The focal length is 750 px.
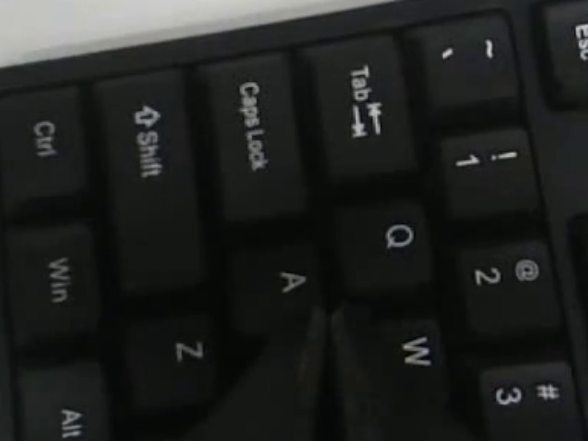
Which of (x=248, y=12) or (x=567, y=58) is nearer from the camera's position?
(x=567, y=58)

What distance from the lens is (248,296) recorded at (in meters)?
0.13

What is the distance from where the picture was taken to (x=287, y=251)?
0.422 feet

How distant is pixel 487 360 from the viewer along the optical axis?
123mm

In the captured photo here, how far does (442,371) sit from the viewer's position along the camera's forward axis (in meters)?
0.12

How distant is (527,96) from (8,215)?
0.09 meters

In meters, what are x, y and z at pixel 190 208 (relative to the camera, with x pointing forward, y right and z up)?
(0.131, -0.018, 0.002)

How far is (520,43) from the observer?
128mm

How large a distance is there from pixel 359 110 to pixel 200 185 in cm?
3.1

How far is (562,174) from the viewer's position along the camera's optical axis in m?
0.12

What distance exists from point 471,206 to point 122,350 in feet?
0.21

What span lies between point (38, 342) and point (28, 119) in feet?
0.13

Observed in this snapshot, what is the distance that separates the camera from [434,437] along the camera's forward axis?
0.254ft

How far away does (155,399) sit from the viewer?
0.13 m

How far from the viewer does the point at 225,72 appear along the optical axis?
0.436 ft

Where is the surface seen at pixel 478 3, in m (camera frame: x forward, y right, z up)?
(0.131, 0.033, 0.038)

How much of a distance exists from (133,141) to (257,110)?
0.02 metres

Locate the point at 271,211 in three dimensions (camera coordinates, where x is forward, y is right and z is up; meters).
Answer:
(0.129, -0.004, 0.002)

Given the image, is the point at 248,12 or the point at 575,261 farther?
the point at 248,12
